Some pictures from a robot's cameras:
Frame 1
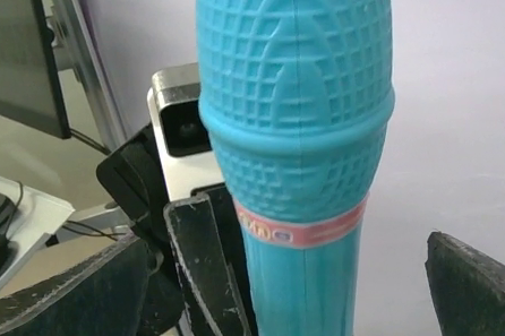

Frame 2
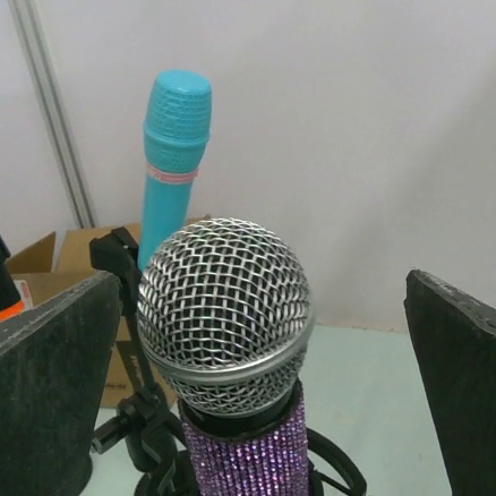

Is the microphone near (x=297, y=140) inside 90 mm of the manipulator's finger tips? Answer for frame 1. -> Yes.
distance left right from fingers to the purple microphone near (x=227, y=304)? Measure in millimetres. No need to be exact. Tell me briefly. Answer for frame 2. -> 9 mm to the left, more or less.
